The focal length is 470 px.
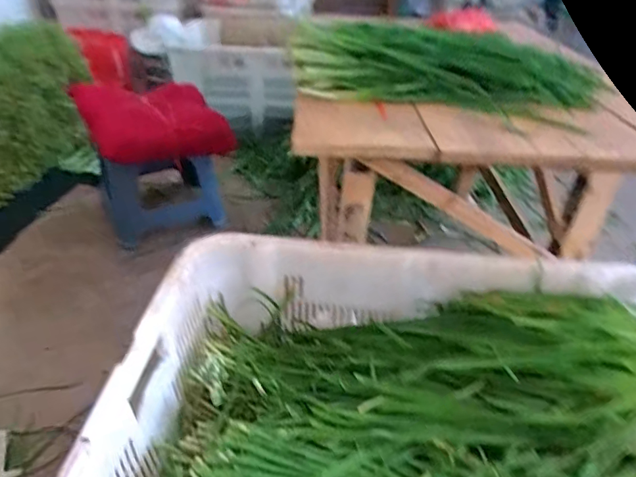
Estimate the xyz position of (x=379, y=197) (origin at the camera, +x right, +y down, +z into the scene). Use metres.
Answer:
(0.195, -0.131, 1.509)

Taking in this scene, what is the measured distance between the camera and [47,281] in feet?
3.989

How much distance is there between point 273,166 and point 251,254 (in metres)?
1.030

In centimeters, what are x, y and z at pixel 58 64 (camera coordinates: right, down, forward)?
(-105.0, -70.6, 187.6)

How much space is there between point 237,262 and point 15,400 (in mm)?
582

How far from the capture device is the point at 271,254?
710 millimetres

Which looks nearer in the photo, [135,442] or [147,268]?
[135,442]

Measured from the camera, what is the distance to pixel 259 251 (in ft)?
2.302

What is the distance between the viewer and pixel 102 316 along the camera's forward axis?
116.9 centimetres

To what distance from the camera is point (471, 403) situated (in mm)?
548

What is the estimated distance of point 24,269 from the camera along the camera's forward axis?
4.013 ft

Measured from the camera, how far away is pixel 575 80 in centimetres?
74.2

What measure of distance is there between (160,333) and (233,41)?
185.3cm

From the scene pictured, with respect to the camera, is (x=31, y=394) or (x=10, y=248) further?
(x=10, y=248)

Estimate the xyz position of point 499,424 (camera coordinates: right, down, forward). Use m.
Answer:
(0.200, 0.206, 0.530)

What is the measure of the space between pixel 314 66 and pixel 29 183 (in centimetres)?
128.4

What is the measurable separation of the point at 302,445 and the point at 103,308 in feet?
2.797

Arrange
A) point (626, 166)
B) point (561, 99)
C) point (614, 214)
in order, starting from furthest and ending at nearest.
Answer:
point (614, 214) > point (561, 99) > point (626, 166)

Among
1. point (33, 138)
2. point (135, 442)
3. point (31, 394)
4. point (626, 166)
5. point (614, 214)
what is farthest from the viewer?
point (33, 138)

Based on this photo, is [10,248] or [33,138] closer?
[10,248]

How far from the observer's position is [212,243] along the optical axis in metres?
0.690

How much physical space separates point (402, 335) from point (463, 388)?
0.410 ft

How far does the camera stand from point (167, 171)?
1.539m
